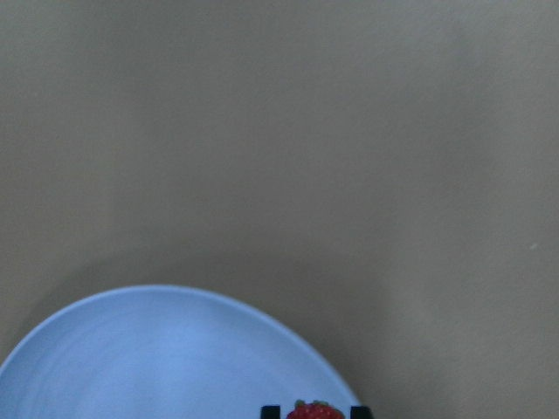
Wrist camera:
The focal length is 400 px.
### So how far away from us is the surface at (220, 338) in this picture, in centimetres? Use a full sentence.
Seen from the camera, the surface at (220, 338) lies at a depth of 22.4 centimetres.

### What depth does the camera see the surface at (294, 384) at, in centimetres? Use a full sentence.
The surface at (294, 384) lies at roughly 21.6 centimetres from the camera.

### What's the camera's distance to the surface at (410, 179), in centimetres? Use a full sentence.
Relative to the camera, the surface at (410, 179) sits at a depth of 21.3 centimetres.

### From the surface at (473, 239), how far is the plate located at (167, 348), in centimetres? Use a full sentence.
The real-world distance between the surface at (473, 239) and the plate located at (167, 348) is approximately 17.8 centimetres.

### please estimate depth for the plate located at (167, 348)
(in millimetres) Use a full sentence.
Seen from the camera, the plate located at (167, 348) lies at a depth of 231 millimetres.

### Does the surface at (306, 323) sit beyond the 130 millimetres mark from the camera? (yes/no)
yes

